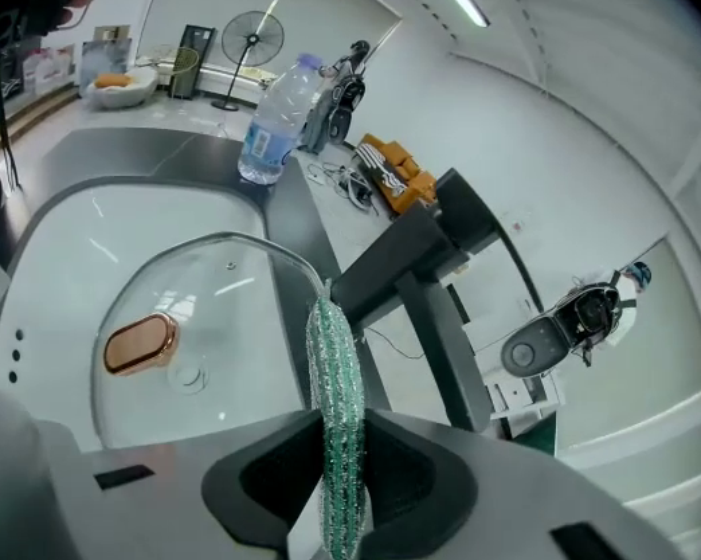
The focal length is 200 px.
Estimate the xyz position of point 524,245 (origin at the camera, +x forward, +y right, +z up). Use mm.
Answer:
(1783, 1834, 426)

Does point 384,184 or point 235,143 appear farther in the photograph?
point 384,184

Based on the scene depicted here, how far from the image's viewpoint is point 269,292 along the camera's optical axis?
19.9 centimetres

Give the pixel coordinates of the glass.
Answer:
(211, 324)

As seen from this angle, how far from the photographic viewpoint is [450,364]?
90 millimetres

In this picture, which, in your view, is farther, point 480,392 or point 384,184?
point 384,184

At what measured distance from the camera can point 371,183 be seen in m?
2.876

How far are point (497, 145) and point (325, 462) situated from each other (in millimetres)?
3159

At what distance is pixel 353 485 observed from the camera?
0.067 meters

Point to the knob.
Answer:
[138,345]

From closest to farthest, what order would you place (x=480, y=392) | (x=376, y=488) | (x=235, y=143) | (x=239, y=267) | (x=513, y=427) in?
1. (x=376, y=488)
2. (x=480, y=392)
3. (x=239, y=267)
4. (x=235, y=143)
5. (x=513, y=427)

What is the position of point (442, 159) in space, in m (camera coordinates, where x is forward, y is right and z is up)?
(2.573, 1.283, 1.735)

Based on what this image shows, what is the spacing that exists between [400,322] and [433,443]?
154.7cm

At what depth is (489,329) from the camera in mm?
1606

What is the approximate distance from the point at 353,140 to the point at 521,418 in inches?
189.00

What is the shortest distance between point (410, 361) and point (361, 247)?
1.059 meters

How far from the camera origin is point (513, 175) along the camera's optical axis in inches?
73.11

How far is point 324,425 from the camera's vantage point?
81 mm

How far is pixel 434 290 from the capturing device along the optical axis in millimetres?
115
